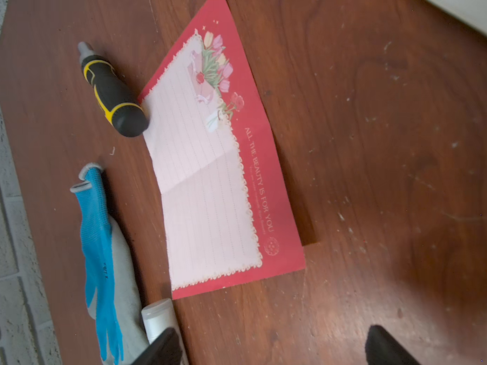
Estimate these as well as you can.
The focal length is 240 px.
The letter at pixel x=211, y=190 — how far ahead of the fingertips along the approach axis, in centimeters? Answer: 9.8 cm
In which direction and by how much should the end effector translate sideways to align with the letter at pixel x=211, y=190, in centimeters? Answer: Left: 4.2 cm
